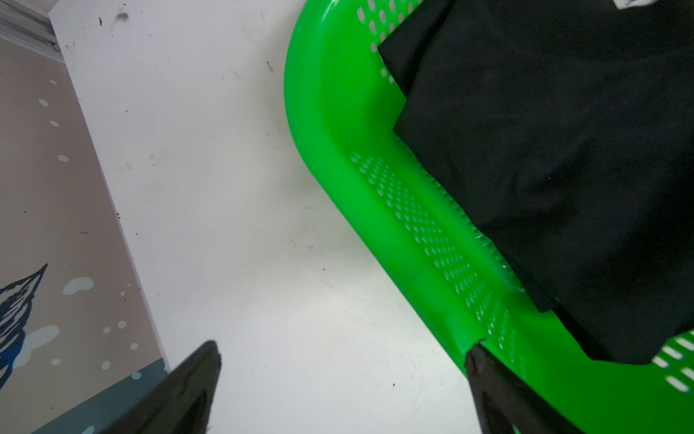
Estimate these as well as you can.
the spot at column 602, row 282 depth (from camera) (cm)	12.9
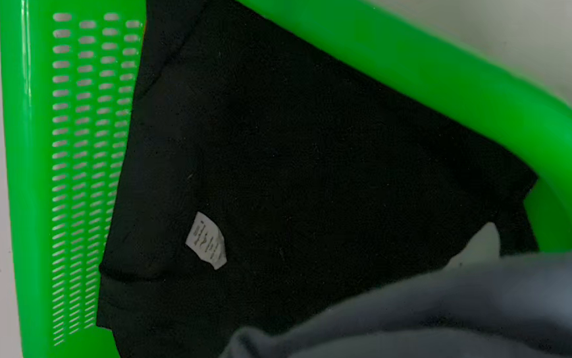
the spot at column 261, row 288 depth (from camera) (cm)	27.6
